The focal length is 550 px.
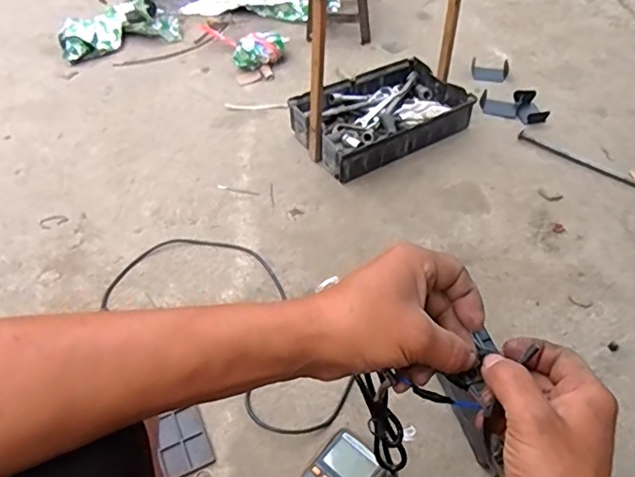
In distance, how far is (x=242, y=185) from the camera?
103.3 cm

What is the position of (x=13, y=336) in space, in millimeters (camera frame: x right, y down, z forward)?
(-146, 48, 281)

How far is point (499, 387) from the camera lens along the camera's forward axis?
322mm

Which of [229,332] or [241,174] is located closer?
[229,332]

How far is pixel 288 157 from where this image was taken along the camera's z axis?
3.547ft

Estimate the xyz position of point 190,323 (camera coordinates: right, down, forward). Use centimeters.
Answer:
(-6.7, 4.5, 30.0)

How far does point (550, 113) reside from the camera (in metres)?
1.130

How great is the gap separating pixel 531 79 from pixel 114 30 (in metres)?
0.944

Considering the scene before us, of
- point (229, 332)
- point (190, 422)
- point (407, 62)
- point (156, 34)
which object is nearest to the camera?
point (229, 332)

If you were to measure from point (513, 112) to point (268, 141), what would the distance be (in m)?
0.515

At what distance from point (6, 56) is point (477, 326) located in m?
1.300

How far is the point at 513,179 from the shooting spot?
3.400 ft

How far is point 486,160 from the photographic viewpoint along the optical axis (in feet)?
3.517

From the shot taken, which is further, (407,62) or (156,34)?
(156,34)

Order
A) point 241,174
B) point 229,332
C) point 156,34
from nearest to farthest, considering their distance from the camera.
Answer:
point 229,332 → point 241,174 → point 156,34

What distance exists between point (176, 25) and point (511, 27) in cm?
80.7

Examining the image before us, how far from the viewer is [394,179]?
3.458 ft

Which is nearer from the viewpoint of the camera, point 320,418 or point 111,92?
point 320,418

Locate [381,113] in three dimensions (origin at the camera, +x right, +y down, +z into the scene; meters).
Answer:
(0.131, -0.248, 1.110)

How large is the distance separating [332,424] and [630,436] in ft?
1.368

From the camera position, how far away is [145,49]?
1300mm

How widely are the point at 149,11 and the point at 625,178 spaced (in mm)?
1107

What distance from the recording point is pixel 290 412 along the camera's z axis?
0.778 metres
